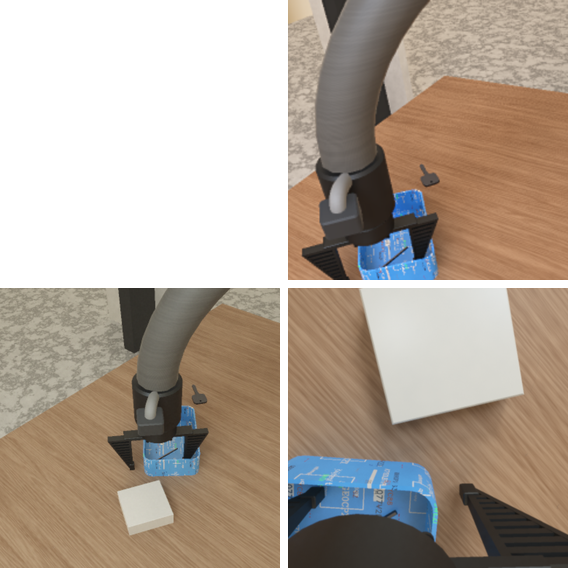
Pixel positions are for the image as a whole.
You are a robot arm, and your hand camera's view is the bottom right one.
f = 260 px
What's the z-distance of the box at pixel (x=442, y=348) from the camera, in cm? I'd say 12.4 cm.
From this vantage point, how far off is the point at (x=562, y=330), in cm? 14.9 cm, roughly.
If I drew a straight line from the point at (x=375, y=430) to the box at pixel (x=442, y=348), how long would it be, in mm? Roughly 61 mm.
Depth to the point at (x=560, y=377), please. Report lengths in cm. I'd say 15.4 cm.
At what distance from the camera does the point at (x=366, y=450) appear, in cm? Roughly 15.3 cm.
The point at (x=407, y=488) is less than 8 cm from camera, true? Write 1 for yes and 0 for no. 0
